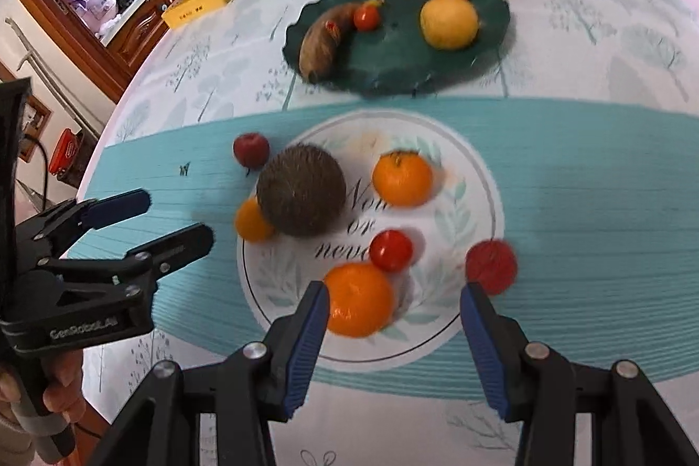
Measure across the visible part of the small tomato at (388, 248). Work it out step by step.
Actual size ≈ 2.8 cm
Opposite edges: (373, 238), (410, 263)
Size in the image = sqrt((410 - 373)^2 + (263 - 238)^2) = 45 px
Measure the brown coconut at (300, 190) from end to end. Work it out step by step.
Actual size ≈ 6.2 cm
Opposite edges: (287, 147), (315, 237)
Size in the image = sqrt((315 - 287)^2 + (237 - 147)^2) = 94 px
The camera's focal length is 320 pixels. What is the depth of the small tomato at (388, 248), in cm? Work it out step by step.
Depth = focal length * actual size / size in the image = 320 * 2.8 / 45 = 19.9 cm
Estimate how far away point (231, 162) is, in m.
0.28
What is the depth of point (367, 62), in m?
0.29
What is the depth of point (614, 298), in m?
0.17
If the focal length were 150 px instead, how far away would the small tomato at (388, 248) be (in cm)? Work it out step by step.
Depth = focal length * actual size / size in the image = 150 * 2.8 / 45 = 9.3 cm
